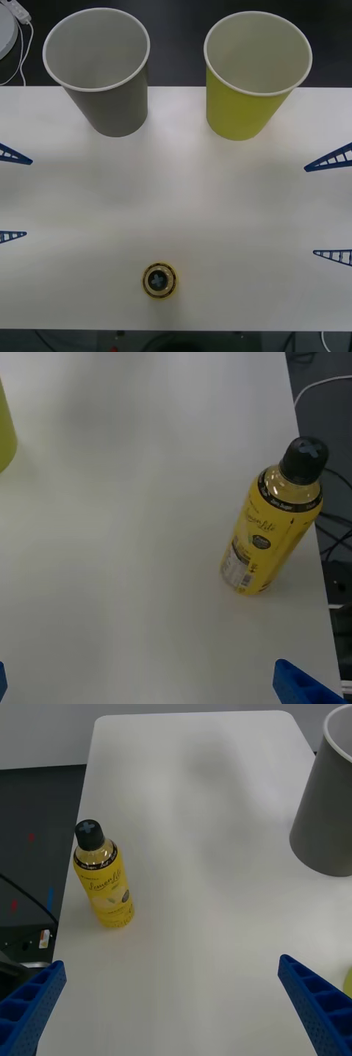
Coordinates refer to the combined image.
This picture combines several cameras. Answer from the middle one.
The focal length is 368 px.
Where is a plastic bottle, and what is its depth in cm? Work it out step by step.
Location: (272, 536)
Edge pixels: (247, 493), (304, 535)
Apparent size = √((304 − 247)² + (535 − 493)²) = 71 px
Physical size ≈ 6.3 cm
Depth = focal length × physical size / apparent size = 368 × 6.3 / 71 = 32.7 cm
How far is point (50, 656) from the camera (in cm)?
41.1
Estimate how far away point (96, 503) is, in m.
0.512
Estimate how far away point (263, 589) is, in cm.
42.8
